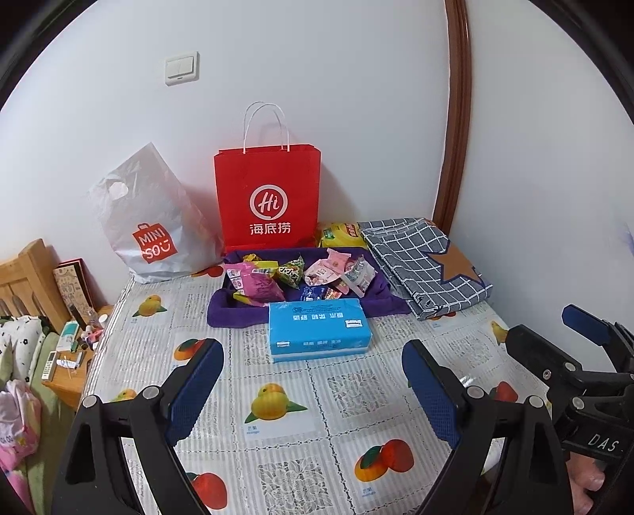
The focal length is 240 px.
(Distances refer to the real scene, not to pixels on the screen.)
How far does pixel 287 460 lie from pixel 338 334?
197 mm

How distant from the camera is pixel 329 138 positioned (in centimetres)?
57.7

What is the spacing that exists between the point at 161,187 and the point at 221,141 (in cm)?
21.8

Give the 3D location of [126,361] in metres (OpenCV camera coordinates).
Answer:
(-0.340, 0.157, 0.328)

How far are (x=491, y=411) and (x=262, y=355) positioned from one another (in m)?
0.366

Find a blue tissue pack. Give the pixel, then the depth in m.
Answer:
(319,329), 0.359 m

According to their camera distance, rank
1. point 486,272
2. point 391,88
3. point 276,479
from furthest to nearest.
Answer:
1. point 486,272
2. point 391,88
3. point 276,479

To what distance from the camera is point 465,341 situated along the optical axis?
405 mm

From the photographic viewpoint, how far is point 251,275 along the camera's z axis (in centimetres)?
42.7

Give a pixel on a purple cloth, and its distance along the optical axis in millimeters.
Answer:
(380,295), 482 millimeters

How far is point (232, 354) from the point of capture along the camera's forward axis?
1.238ft

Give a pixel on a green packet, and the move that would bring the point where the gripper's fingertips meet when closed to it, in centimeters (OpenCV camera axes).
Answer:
[291, 271], offset (-4.3, -4.2, 37.4)

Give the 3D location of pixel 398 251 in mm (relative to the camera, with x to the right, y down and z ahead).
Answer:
(227, -64, 618)

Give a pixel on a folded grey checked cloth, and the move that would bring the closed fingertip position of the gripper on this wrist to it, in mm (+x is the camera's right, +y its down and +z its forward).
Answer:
(424,262), offset (293, -69, 459)

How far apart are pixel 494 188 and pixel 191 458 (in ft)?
2.942

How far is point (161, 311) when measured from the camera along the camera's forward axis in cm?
44.0

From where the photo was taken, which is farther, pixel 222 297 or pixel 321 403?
pixel 222 297

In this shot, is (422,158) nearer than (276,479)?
No

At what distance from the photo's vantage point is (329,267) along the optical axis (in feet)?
1.685

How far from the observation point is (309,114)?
528mm

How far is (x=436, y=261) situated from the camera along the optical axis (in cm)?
59.2

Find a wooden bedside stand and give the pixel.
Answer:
(67, 357)

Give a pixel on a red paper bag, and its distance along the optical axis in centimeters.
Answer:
(268, 198), 51.7 centimeters
